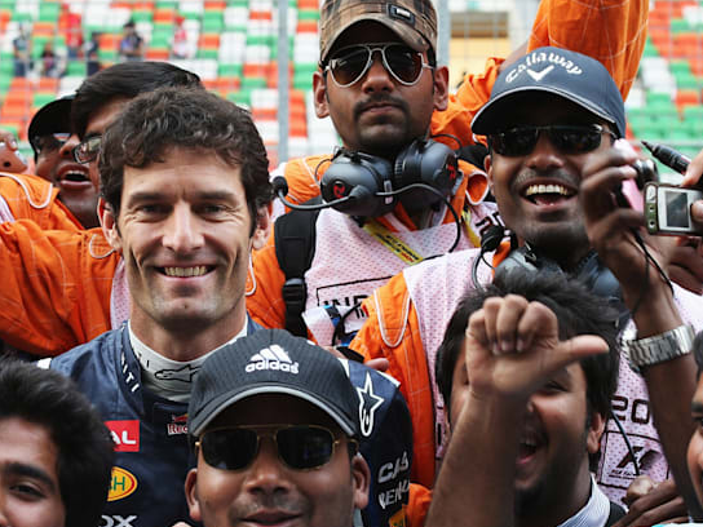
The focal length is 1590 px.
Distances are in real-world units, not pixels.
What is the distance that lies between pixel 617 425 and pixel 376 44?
57.9 inches

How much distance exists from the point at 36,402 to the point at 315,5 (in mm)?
7710

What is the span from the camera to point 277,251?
4828 mm

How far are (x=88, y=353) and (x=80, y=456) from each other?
0.56 m

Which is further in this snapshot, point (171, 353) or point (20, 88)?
point (20, 88)

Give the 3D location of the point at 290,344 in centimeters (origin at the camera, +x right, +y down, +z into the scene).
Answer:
(-13, 17, 330)

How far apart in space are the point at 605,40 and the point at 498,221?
64 centimetres

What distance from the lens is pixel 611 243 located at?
3606 mm

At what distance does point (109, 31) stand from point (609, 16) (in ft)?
18.5

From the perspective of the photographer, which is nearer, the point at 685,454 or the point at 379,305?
the point at 685,454

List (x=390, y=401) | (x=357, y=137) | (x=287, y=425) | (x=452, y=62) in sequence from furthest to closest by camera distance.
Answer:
1. (x=452, y=62)
2. (x=357, y=137)
3. (x=390, y=401)
4. (x=287, y=425)

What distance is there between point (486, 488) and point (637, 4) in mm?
2042

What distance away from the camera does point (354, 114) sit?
4938 mm

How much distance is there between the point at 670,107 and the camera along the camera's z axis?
986cm

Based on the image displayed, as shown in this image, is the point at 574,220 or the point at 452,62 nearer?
the point at 574,220

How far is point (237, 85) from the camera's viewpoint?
9.15m

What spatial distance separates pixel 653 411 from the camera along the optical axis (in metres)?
3.57

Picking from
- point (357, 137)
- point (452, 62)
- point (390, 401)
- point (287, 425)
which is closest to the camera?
point (287, 425)

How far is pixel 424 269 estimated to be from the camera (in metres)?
4.42

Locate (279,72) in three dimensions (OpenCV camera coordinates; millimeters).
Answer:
(-356, -939, 7917)

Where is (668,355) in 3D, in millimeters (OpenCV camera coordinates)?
(687, 202, 3511)

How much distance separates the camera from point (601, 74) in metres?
4.31

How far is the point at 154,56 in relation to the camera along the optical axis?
10.3 m
